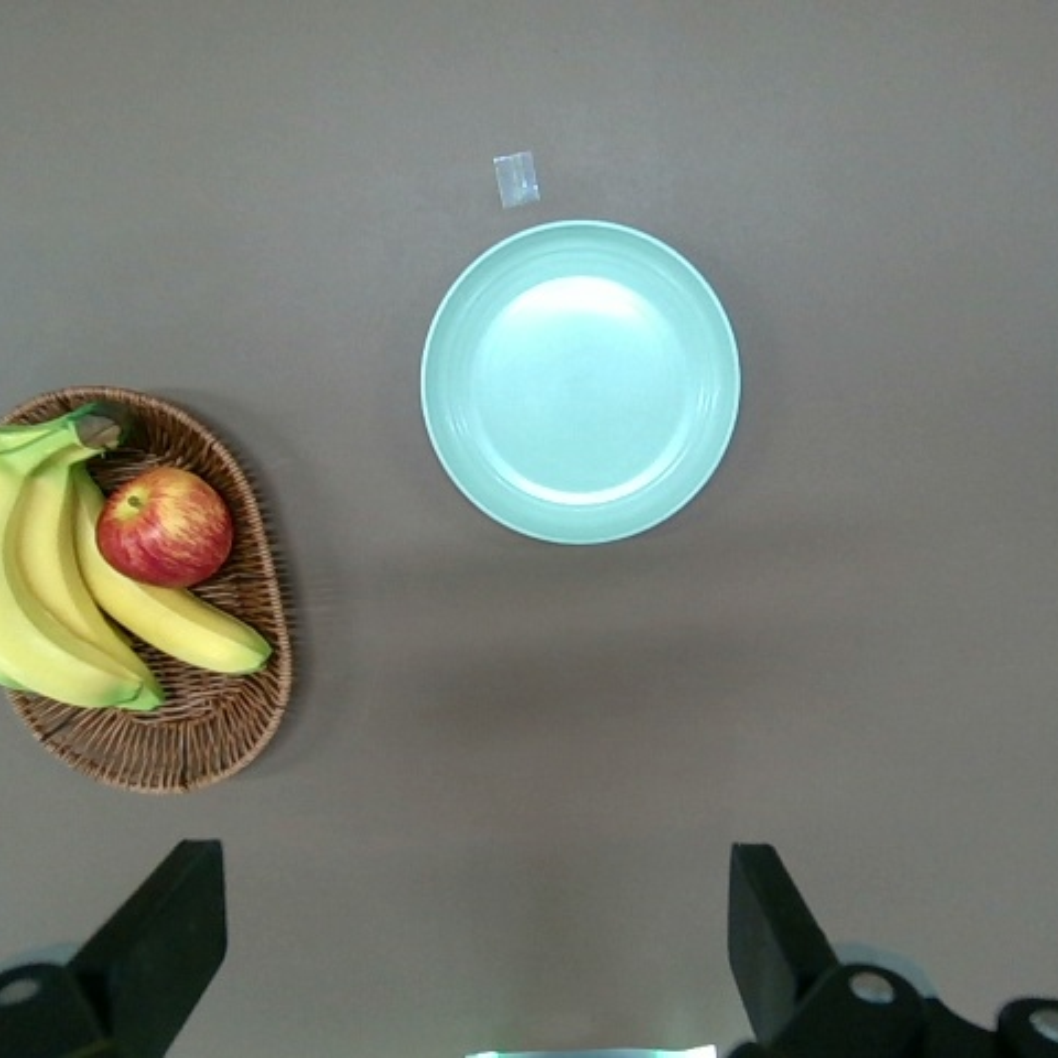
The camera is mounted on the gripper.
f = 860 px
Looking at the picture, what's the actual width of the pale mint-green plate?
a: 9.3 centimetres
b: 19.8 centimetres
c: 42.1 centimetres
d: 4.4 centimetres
b

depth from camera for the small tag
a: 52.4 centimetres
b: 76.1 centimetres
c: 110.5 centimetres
a

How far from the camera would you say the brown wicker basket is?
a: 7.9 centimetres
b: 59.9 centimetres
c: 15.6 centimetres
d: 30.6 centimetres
b

